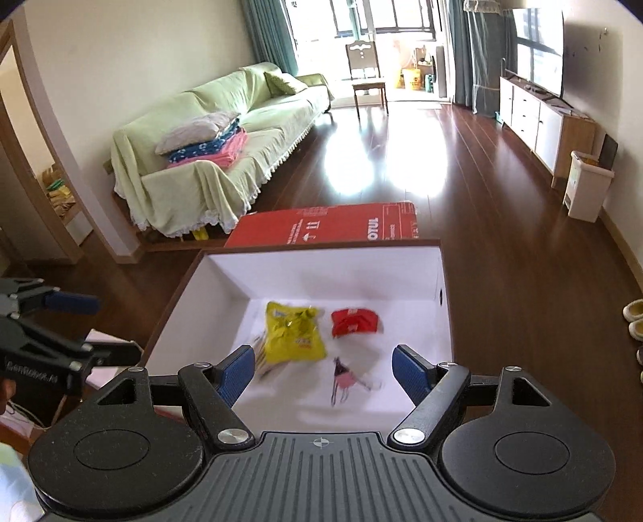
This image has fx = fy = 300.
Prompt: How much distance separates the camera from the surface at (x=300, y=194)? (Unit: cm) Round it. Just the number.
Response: 205

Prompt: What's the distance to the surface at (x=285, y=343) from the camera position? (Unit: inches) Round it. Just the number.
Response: 16

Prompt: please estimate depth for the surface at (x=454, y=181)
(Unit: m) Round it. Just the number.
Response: 1.86

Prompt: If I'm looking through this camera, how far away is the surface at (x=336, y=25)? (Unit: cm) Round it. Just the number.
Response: 305

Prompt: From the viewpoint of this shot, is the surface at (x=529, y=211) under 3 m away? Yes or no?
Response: Yes.

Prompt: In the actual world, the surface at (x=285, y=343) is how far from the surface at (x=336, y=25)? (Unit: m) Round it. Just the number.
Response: 4.44

